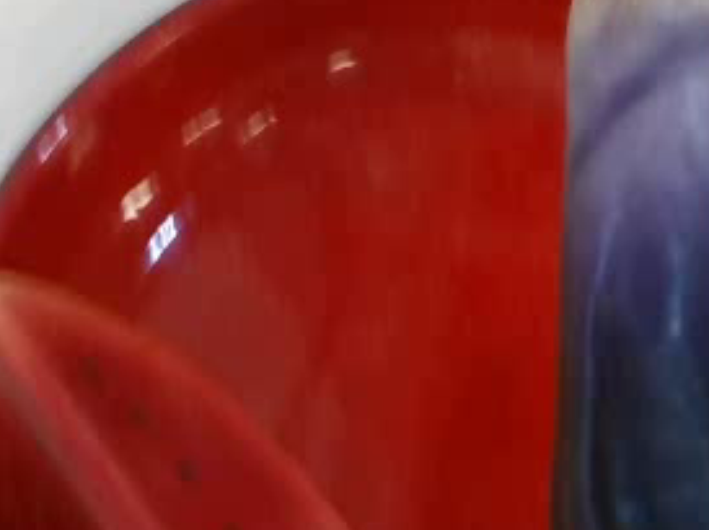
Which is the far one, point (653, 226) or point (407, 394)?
point (407, 394)
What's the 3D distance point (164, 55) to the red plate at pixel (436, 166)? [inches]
3.0 in
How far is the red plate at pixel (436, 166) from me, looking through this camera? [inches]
16.4 in
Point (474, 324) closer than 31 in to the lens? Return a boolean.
true
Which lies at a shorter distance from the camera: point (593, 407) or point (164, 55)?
point (593, 407)
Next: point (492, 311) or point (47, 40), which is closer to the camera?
point (492, 311)
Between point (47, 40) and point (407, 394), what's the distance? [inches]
6.2 in
